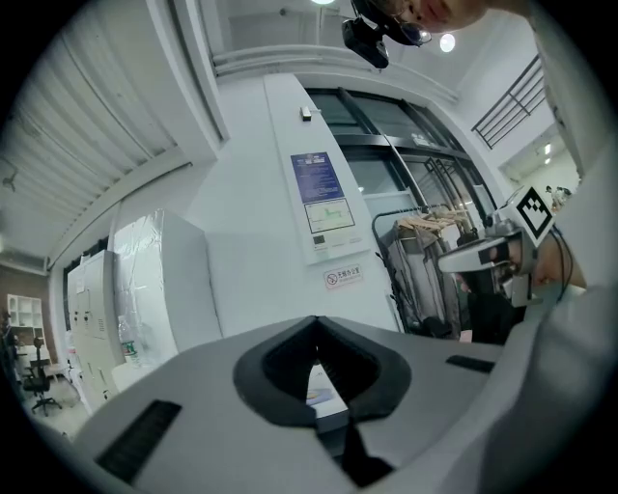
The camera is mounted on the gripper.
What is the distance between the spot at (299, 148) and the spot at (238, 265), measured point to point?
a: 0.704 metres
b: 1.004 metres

b

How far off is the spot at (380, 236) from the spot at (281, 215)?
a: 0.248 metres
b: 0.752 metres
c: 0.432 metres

b

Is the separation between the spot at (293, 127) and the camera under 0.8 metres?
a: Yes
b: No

b

